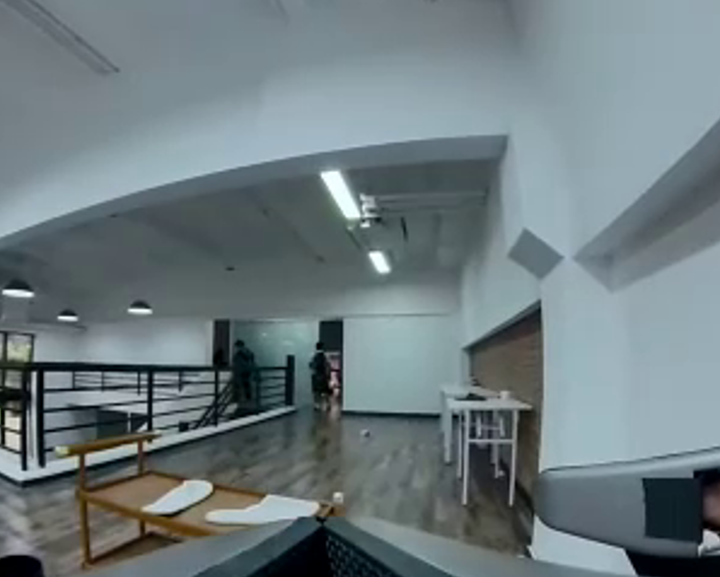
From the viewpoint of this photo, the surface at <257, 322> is 601.5 cm away.
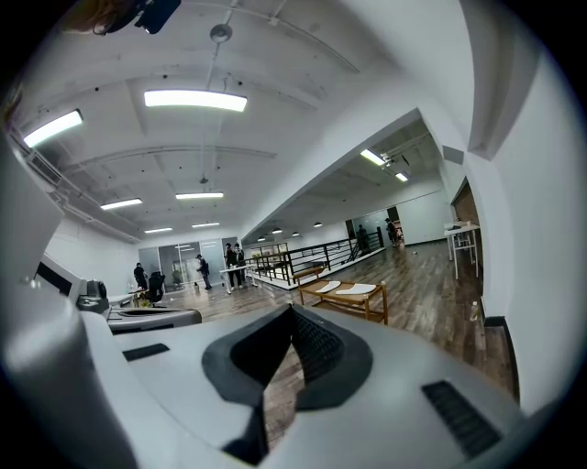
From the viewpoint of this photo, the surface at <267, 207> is 396.4 cm away.
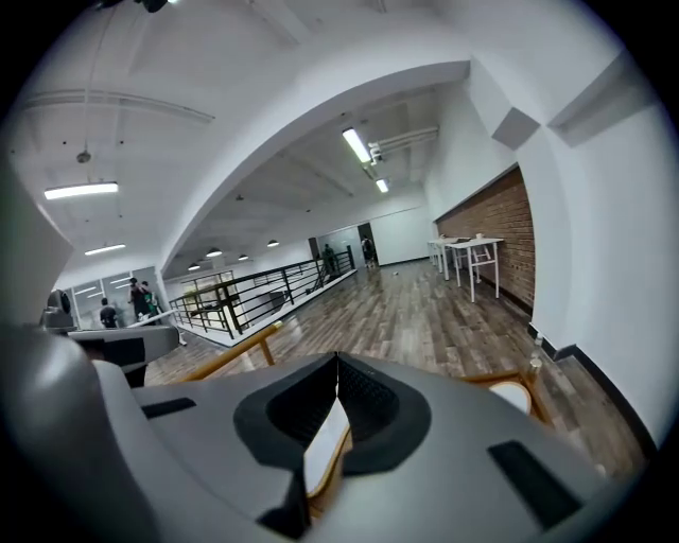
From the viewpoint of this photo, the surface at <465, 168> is 166.5 cm away.
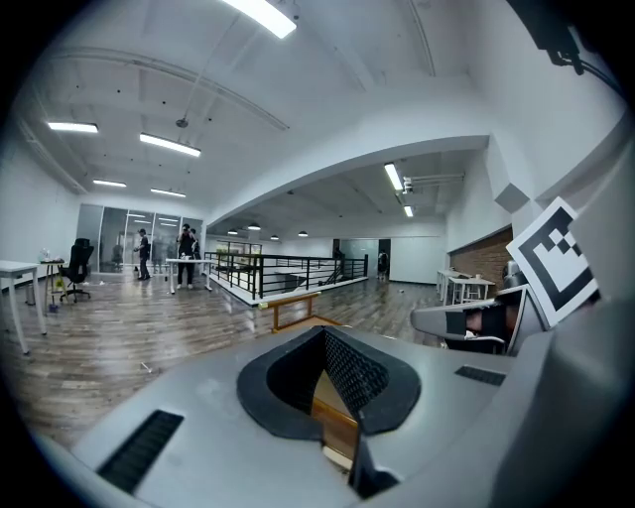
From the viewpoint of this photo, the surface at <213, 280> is 429.1 cm away.
